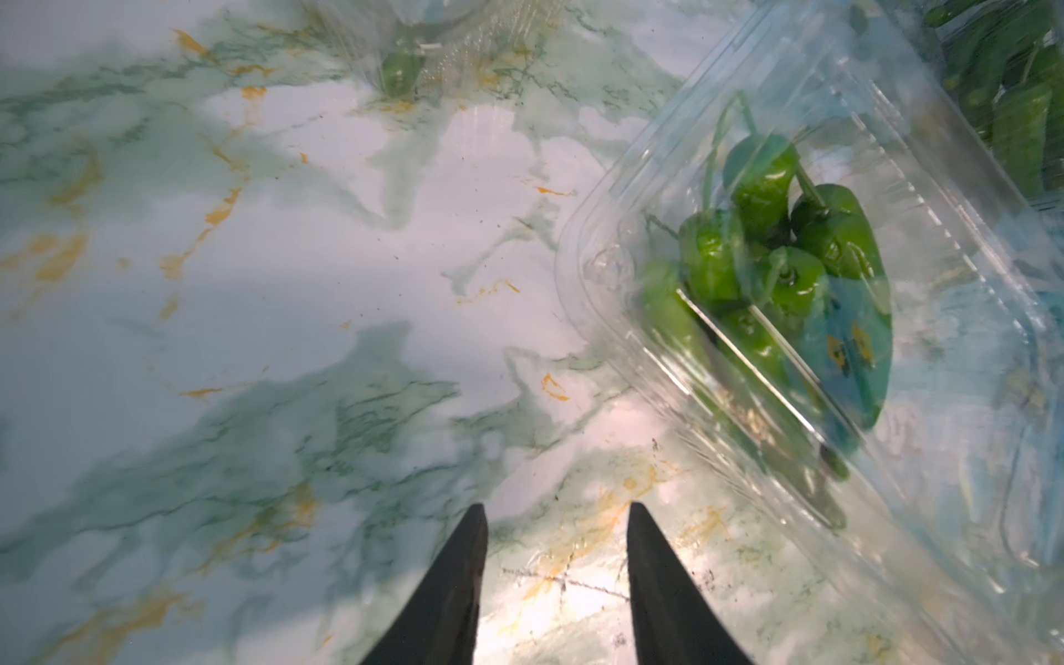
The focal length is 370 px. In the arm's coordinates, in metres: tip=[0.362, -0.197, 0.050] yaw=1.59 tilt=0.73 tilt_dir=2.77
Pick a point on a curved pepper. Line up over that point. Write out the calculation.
Curved pepper: at (759, 209)
Spot straight below the gripper: (513, 486)
Error right in the image ≈ 0.080 m
Error up in the image ≈ 0.091 m
Image right, in the arm's axes = (cos(yaw), sin(yaw)) = (cos(1.59), sin(1.59)) = (-0.019, 1.000)
Image up, in the arm's axes = (-sin(yaw), cos(yaw)) = (-1.000, -0.019)
Move = error right × image right + error up × image up = 0.080 × (-0.019, 1.000) + 0.091 × (-1.000, -0.019) = (-0.093, 0.078) m
Target = tip + move = (0.362, -0.197) + (-0.093, 0.078) = (0.269, -0.119) m
Length of the move = √((-0.093)² + 0.078²) = 0.121 m
Lined up before moving (within 0.02 m)? 0.121 ≥ 0.02, so no
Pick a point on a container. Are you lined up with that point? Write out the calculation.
Container: at (859, 384)
Spot straight below the gripper: (513, 486)
Error right in the image ≈ 0.119 m
Error up in the image ≈ 0.033 m
Image right, in the arm's axes = (cos(yaw), sin(yaw)) = (cos(1.59), sin(1.59)) = (-0.019, 1.000)
Image up, in the arm's axes = (-sin(yaw), cos(yaw)) = (-1.000, -0.019)
Move = error right × image right + error up × image up = 0.119 × (-0.019, 1.000) + 0.033 × (-1.000, -0.019) = (-0.035, 0.118) m
Target = tip + move = (0.362, -0.197) + (-0.035, 0.118) = (0.327, -0.079) m
Length of the move = √((-0.035)² + 0.118²) = 0.123 m
Lined up (within 0.02 m)? 0.123 ≥ 0.02, so no
